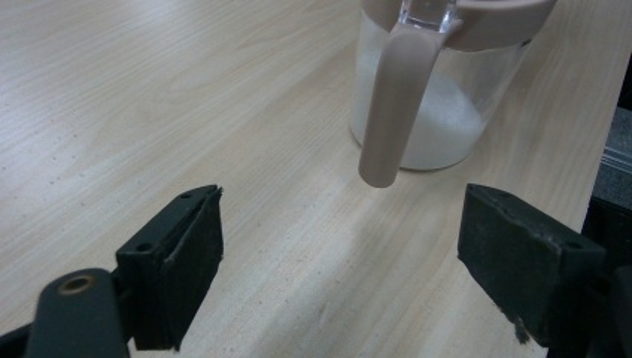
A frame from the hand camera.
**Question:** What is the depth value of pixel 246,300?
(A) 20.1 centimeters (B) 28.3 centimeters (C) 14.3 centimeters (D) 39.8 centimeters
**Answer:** C

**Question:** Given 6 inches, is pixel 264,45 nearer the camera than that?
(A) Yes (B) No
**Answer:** B

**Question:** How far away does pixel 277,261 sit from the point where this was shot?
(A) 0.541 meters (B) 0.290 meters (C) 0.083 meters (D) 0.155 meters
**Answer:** D

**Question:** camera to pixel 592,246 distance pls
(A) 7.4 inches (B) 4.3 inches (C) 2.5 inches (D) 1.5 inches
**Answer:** C

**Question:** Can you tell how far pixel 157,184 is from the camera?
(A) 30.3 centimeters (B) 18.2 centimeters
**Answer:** B

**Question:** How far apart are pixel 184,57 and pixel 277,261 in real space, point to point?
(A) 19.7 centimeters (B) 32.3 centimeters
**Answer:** A

